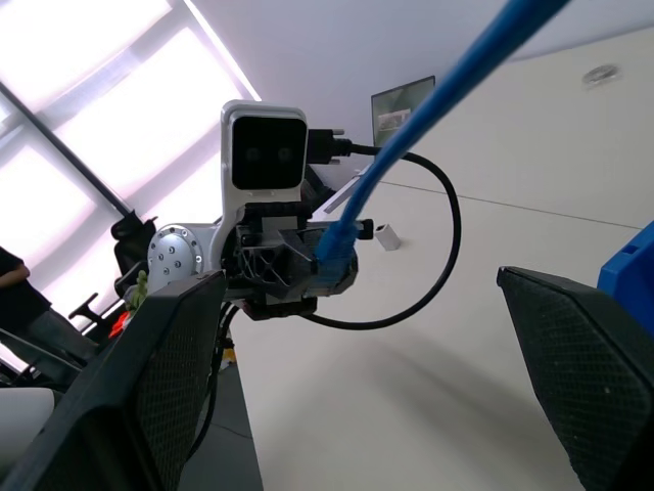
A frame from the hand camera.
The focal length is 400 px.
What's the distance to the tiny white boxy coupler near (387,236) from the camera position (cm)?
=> 53.1 centimetres
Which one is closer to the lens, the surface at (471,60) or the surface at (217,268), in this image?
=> The surface at (471,60)
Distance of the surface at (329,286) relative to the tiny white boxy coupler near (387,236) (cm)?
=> 35.7 centimetres
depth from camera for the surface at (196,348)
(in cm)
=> 8.0 centimetres
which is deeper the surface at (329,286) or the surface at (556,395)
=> The surface at (329,286)
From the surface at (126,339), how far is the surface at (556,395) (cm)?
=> 8.1 centimetres
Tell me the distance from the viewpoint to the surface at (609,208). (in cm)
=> 35.8 centimetres
